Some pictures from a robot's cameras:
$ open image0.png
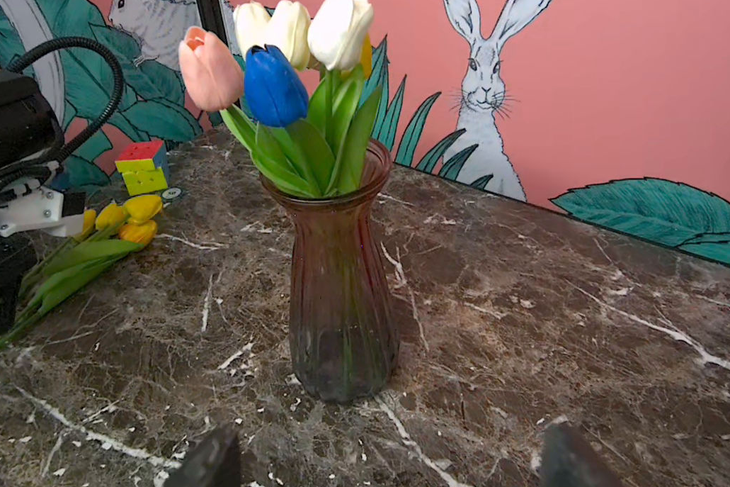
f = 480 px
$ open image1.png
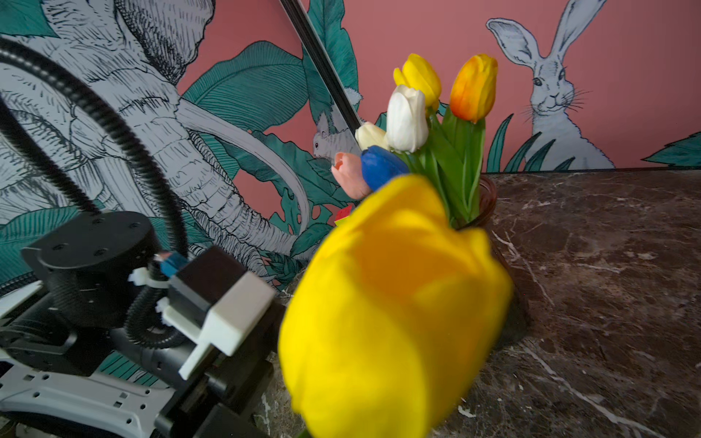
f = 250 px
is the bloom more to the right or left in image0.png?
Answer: Left
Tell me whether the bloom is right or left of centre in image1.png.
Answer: Right
